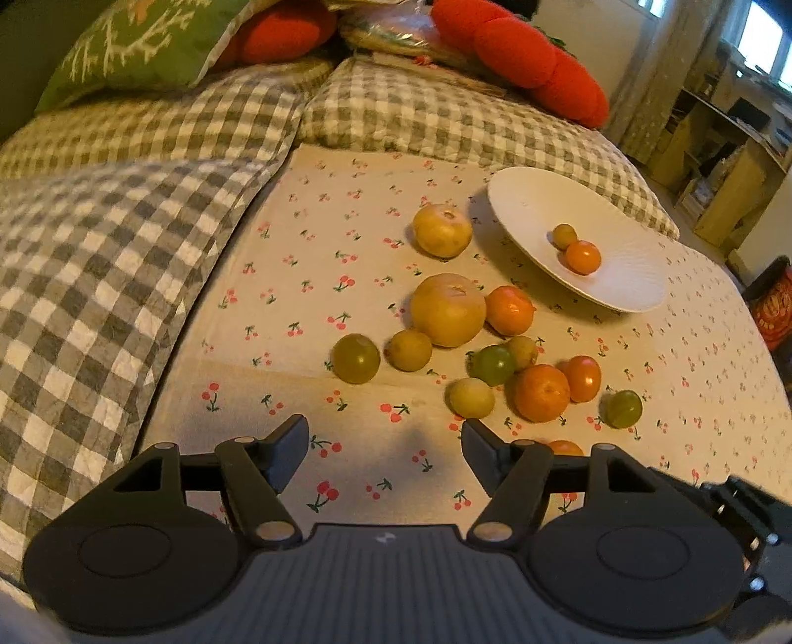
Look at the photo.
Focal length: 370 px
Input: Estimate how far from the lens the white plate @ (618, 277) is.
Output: It's roughly 322 mm from the lens.
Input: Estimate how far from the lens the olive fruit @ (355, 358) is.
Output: It's roughly 216 mm from the lens.
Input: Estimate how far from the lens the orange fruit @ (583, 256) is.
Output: It's roughly 310 mm from the lens.
